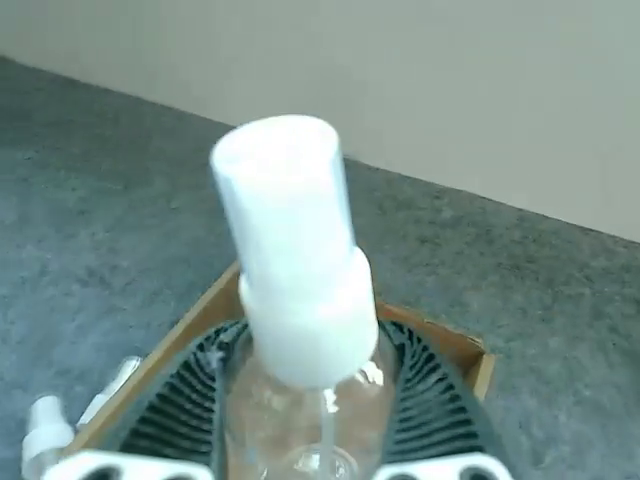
please estimate depth for the spot at pixel <375, 54>

Roughly 33.8 centimeters.

Along the viewing direction, how far away is the spot at pixel <346, 170>?

It's roughly 39.8 centimeters from the lens.

What is the direct line distance between the spot at pixel <141, 117> and the spot at pixel <375, 54>?

The distance is about 24.4 centimeters.

